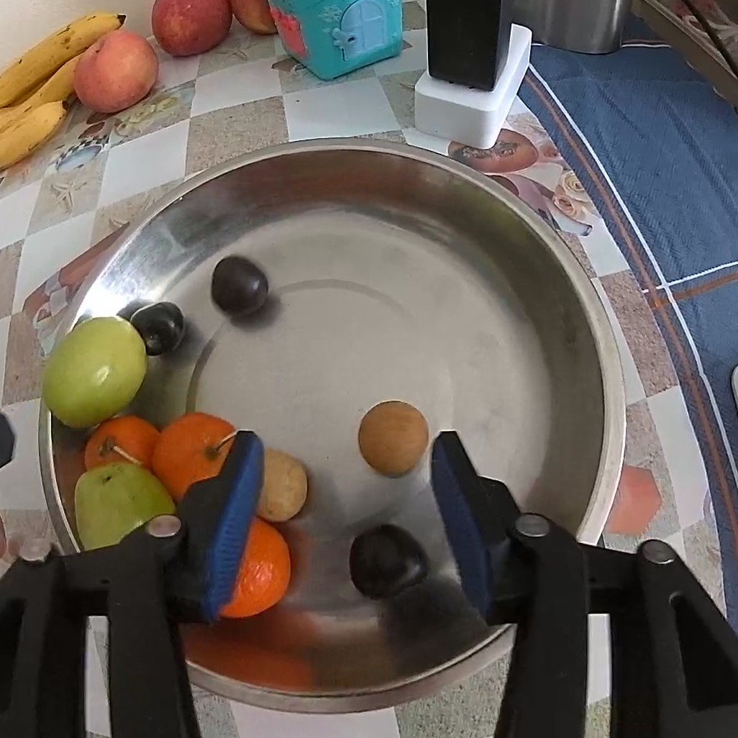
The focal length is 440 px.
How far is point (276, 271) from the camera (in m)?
0.204
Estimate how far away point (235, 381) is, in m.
0.186
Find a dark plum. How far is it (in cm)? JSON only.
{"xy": [387, 560], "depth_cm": 13.0}
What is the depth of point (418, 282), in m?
0.191
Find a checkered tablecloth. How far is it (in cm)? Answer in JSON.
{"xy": [231, 124], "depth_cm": 25.6}
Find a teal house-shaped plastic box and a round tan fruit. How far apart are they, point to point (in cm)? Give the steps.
Teal house-shaped plastic box: at (335, 8), depth ≈ 21.3 cm
Round tan fruit: at (393, 438), depth ≈ 15.5 cm
Offset in the image plane ≈ 23.1 cm
Depth offset = 21.3 - 15.5 = 5.8 cm
Total distance = √(offset in the image plane² + depth offset²) = √(23.1² + 5.8²) = 23.8 cm
